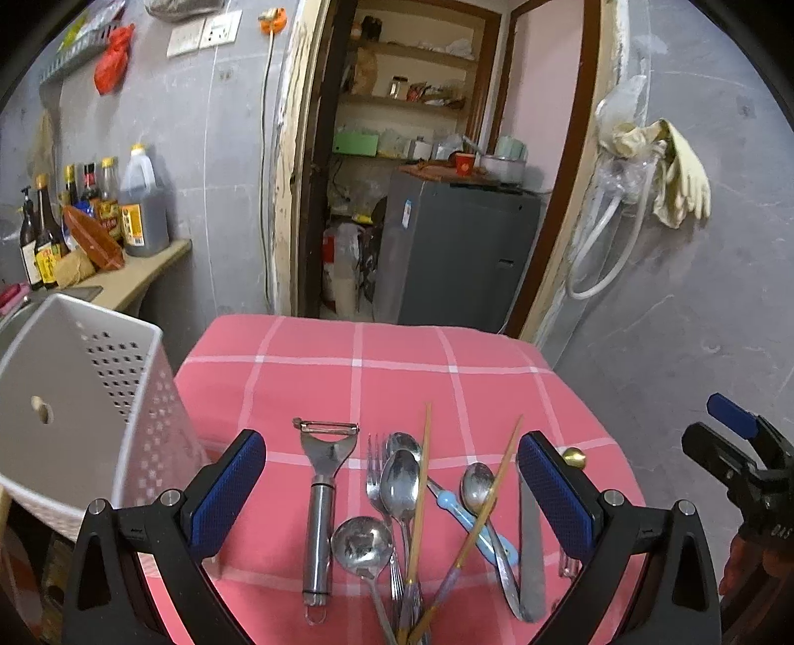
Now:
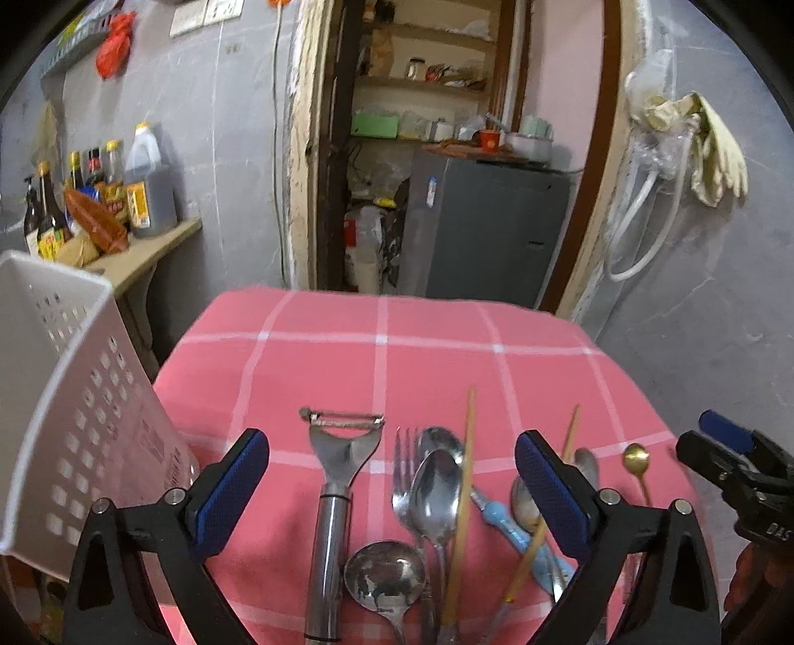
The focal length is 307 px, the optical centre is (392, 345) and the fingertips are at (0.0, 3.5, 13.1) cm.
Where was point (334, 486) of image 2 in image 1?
[322, 477]
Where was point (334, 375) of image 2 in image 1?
[319, 392]
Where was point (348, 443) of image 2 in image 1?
[332, 445]
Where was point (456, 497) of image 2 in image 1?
[416, 487]
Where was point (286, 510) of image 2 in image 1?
[283, 497]
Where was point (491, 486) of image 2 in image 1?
[443, 478]
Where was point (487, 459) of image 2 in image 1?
[440, 458]
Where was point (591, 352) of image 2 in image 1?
[538, 370]
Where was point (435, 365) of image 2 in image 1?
[400, 384]
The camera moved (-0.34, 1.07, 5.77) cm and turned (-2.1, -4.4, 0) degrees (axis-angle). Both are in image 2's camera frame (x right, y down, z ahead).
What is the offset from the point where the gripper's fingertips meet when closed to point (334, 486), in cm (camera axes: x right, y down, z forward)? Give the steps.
Same point in image 1: (322, 477)
Lens distortion: too large to triangulate
Estimated depth: about 16.0 cm
Right of the camera: about -3.3 cm
Down from the camera: about 8.0 cm
From the fingertips = (right, down, depth) - fingertips = (-3.3, 8.0, 16.0) - (0.0, 3.5, 13.1) = (-3.3, 4.5, 2.9) cm
If I closed now, would that point be between the fingertips? no
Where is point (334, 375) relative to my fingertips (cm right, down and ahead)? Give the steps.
Same point in image 1: (319, 392)
Lens distortion: too large to triangulate
Estimated depth: about 22.4 cm
Right of the camera = (x - centre x) * depth / focal length = (334 - 392) * 22.4 / 307 = -4.2 cm
Down from the camera = (y - centre y) * depth / focal length = (375 - 345) * 22.4 / 307 = 2.2 cm
From the fingertips = (right, down, depth) - fingertips = (-4.2, 2.2, 22.4) - (0.0, 3.5, 13.1) = (-4.2, -1.3, 9.3) cm
If I closed now, would that point be between the fingertips? no
